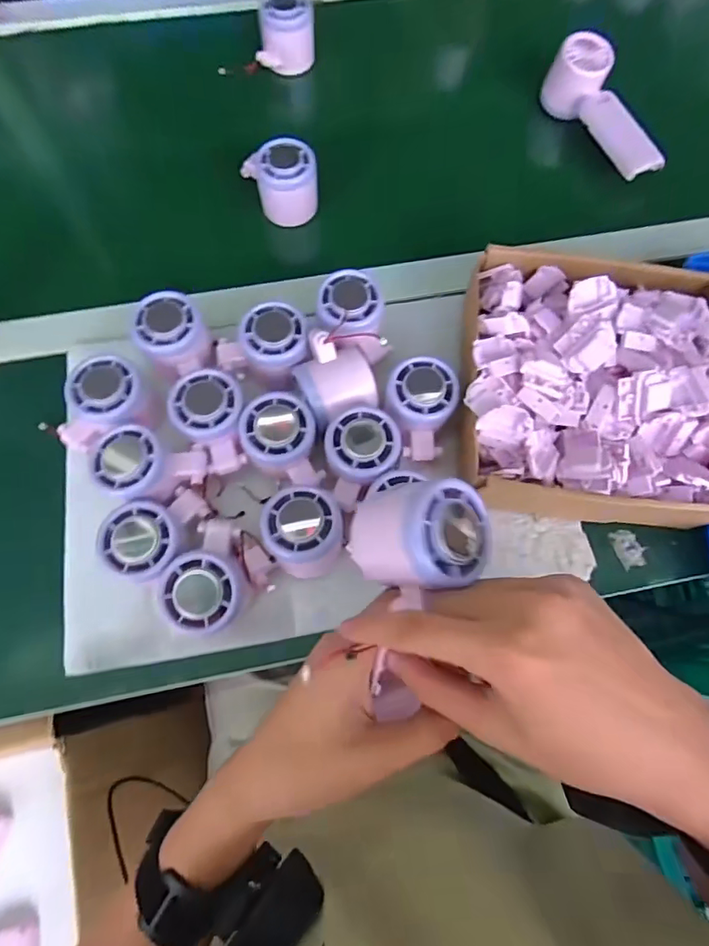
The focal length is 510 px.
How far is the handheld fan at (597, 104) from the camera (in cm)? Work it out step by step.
Opposite edges: (565, 38), (632, 181)
Real span ≈ 16.3 cm
Apparent span = √((632 - 565)² + (181 - 38)²) = 158 px
Depth = focal length × real span / apparent span = 510 × 16.3 / 158 = 52.6 cm
